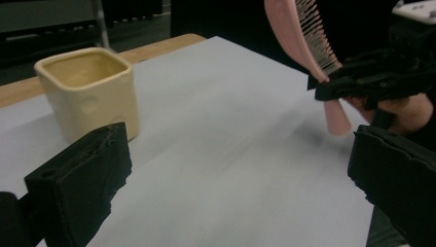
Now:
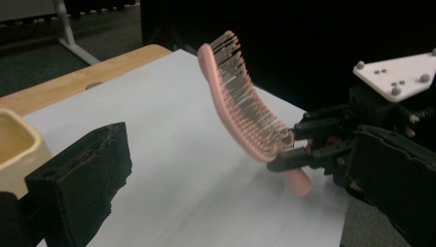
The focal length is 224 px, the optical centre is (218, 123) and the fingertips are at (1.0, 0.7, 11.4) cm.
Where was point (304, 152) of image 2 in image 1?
[349, 81]
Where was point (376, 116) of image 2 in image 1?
[416, 43]
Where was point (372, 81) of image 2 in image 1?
[411, 13]
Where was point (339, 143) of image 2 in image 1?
[380, 74]
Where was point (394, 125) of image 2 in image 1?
[430, 51]
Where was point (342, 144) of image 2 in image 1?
[383, 75]
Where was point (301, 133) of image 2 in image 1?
[344, 71]
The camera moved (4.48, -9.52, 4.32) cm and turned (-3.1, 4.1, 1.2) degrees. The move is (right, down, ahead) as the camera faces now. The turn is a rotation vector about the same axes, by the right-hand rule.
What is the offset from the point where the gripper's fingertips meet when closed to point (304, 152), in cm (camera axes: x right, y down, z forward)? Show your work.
Same point in image 1: (349, 81)
Lens distortion: small
With the camera's turn undone = (349, 81) rotated by (3.1, -4.1, -1.2) degrees = (329, 68)
Disparity in y = 68 - 152 = -84 px
Pixels from centre = 68 - 123 = -55 px
Depth = (focal length · move down - pixels from centre · move ahead) / disparity = (224 · (-9.52) - (-55) · 4.32) / (-84) = (-2132.48 - (-237.6)) / (-84) = -1894.88 / (-84) = 22.6 cm
Right of the camera ≈ 8.8 cm
Down from the camera ≈ 2.9 cm
Offset = (right, down, depth) - fingertips = (8.8, 2.9, 22.6) - (1.0, 0.7, 11.4) = (7.8, 2.2, 11.2) cm
Would closing now pinch that exact spot? no
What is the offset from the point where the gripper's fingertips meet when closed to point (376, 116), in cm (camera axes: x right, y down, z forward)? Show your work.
Same point in image 1: (416, 43)
Lens distortion: small
With the camera's turn undone = (416, 43) rotated by (3.1, -4.1, -1.2) degrees = (391, 30)
Disparity in y = 30 - 116 = -86 px
Pixels from centre = 30 - 123 = -93 px
Depth = (focal length · move down - pixels from centre · move ahead) / disparity = (224 · (-9.52) - (-93) · 4.32) / (-86) = (-2132.48 - (-401.76)) / (-86) = -1730.72 / (-86) = 20.1 cm
Right of the camera ≈ 14.4 cm
Down from the camera ≈ -0.6 cm
Offset = (right, down, depth) - fingertips = (14.4, -0.6, 20.1) - (1.0, 0.7, 11.4) = (13.4, -1.3, 8.7) cm
Would closing now pinch that exact spot? no
